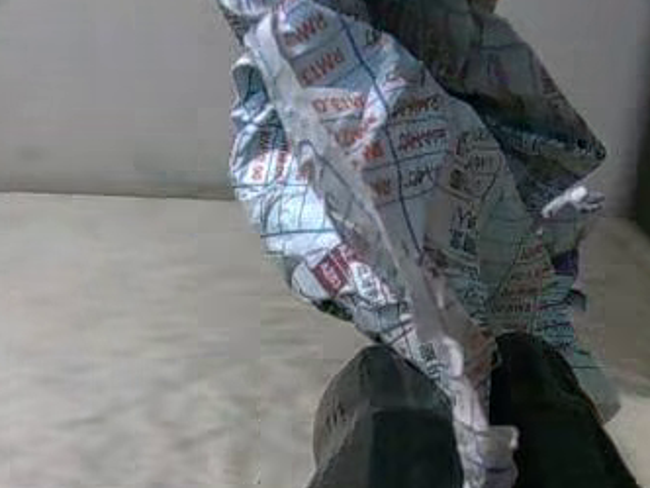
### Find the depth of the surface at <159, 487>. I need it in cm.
70 cm

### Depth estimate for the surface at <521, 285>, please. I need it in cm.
11 cm

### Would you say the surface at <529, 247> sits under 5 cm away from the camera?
no

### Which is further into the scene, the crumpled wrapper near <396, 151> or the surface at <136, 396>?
the surface at <136, 396>

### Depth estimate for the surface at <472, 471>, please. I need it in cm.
6 cm

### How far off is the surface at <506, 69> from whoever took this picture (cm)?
11 cm

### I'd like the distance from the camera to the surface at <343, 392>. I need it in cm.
8 cm

